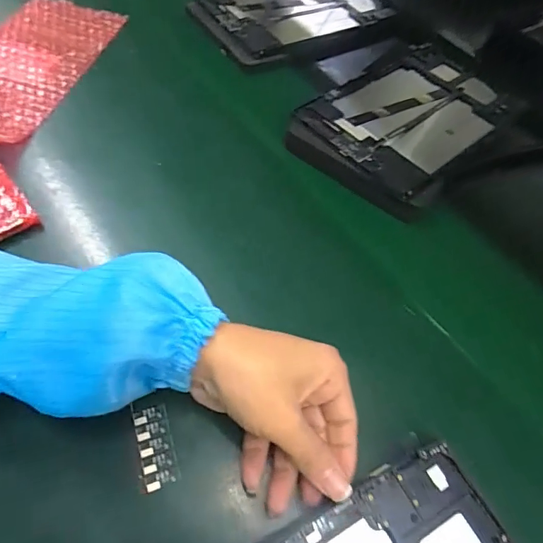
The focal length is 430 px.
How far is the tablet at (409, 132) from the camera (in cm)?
45.6
